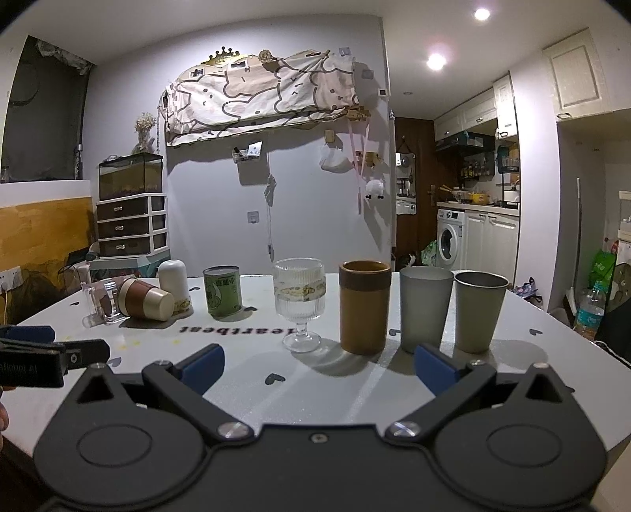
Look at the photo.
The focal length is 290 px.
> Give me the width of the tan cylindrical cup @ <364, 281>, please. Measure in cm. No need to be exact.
6 centimetres
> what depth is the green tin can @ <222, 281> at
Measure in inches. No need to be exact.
20 inches
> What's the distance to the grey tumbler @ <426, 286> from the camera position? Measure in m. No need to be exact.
0.34 metres
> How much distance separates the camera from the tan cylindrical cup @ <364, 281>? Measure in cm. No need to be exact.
35 centimetres
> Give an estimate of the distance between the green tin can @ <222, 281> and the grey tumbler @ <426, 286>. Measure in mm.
345 millimetres
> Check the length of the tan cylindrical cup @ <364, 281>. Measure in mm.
129 millimetres
